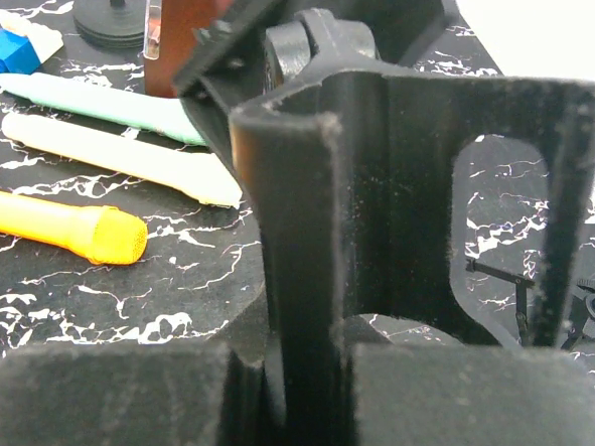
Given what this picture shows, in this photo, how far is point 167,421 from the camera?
30 mm

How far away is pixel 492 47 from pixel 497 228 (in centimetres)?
32.9

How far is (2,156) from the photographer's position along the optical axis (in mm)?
386

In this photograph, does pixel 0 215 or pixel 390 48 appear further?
pixel 0 215

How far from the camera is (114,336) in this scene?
1.060ft

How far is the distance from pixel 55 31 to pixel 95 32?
42 mm

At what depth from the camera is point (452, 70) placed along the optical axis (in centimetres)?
56.8

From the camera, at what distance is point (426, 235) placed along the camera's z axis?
0.08m

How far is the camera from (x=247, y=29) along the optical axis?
15.2 centimetres

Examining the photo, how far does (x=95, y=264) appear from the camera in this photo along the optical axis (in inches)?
13.76

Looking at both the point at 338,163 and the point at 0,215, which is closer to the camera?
the point at 338,163

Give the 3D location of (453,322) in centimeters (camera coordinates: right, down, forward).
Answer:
(3.6, 2.3, 9.1)

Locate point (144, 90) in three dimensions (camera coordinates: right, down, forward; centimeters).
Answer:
(-17.6, -15.3, 45.5)

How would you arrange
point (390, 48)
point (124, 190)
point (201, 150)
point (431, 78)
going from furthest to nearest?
point (201, 150) > point (124, 190) > point (390, 48) > point (431, 78)

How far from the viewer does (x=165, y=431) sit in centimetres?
3.0

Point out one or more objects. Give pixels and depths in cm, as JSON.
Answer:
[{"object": "black mic clip", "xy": [387, 179], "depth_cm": 7.9}]

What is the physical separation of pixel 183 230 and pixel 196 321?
9.0 cm

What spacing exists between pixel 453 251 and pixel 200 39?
162 mm
